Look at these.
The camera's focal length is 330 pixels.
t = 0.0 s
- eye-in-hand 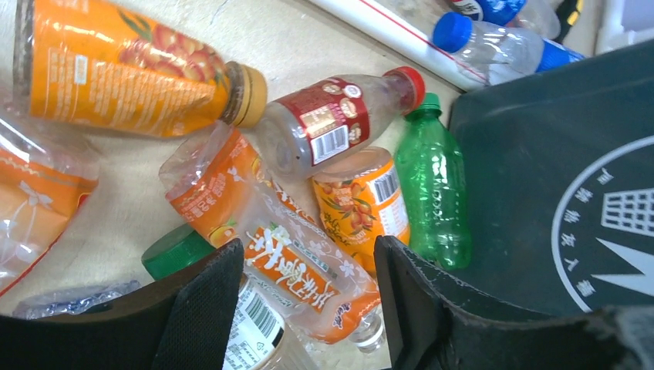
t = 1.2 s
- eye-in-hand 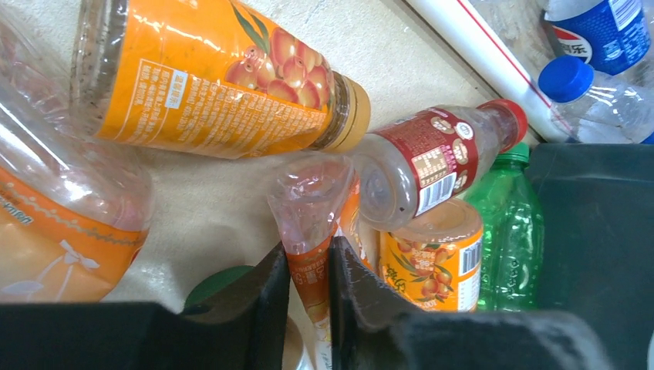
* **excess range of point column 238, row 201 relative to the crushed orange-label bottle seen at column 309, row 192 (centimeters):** 4
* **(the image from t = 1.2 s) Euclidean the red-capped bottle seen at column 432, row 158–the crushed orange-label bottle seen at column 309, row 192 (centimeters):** 8
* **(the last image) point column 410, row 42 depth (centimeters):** 22
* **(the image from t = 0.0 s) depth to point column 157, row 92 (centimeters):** 16
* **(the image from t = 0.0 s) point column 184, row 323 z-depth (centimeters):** 8
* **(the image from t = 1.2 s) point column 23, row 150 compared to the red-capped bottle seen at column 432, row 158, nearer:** point column 23, row 150
